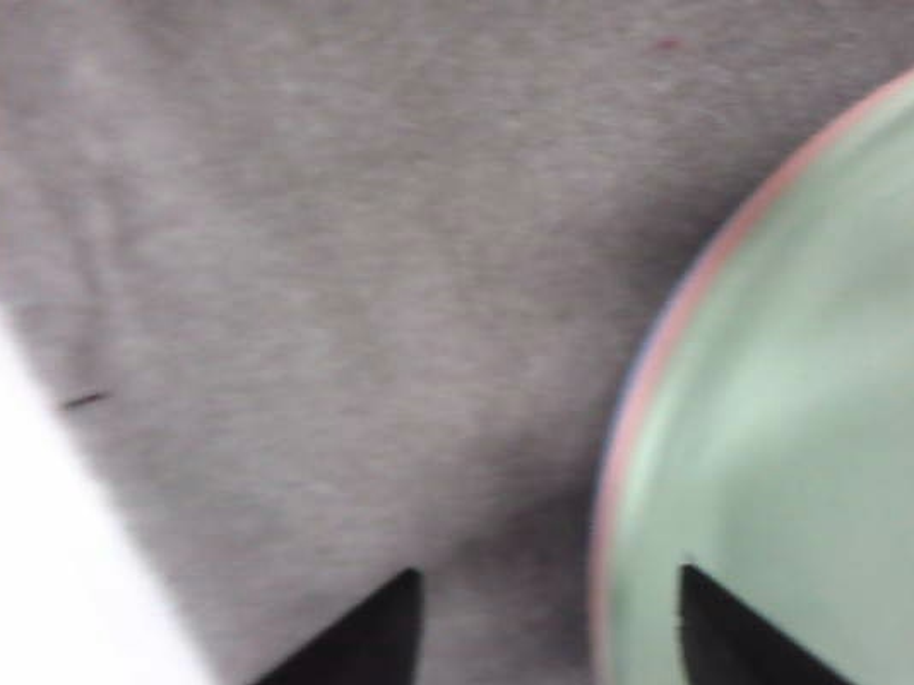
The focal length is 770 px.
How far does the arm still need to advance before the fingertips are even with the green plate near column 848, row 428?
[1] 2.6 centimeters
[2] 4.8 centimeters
2
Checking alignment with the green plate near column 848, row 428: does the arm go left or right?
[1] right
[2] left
1
